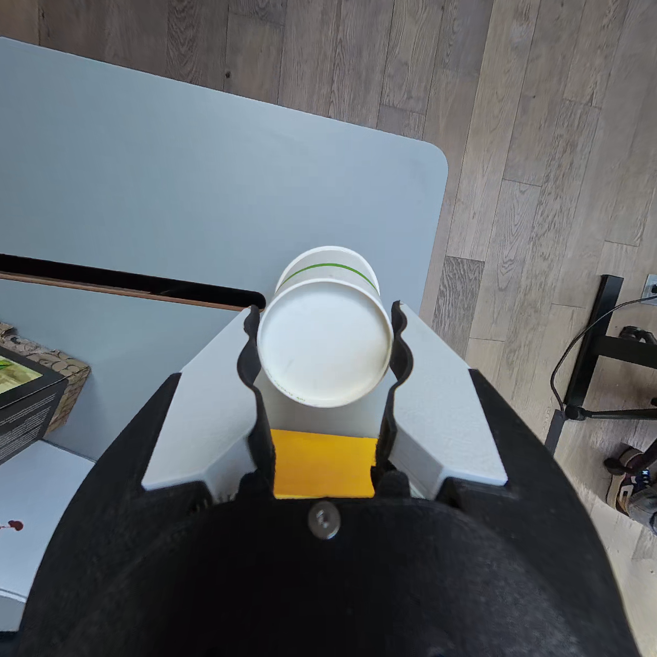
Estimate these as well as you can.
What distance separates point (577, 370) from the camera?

118.3 cm

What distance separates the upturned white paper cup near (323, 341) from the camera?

12.2 cm

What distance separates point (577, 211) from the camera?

107.8 cm

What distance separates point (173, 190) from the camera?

23.4 cm

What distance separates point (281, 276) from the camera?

23.3 cm

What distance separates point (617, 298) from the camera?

114.6 cm

